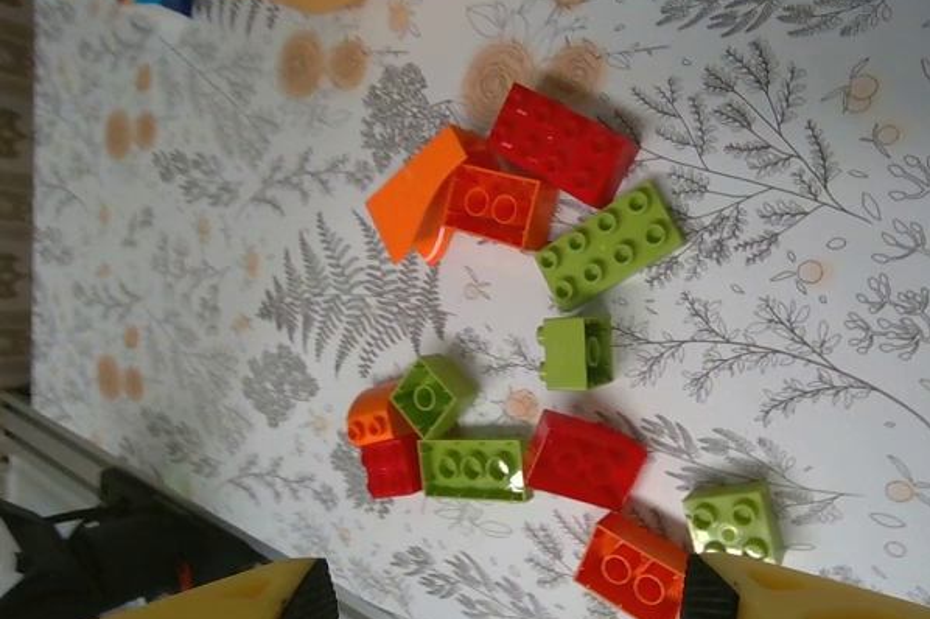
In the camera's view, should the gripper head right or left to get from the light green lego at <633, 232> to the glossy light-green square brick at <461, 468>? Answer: left
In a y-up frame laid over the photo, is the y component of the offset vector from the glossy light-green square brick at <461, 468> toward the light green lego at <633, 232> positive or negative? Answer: positive
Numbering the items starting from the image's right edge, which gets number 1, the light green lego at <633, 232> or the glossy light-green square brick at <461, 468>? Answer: the light green lego
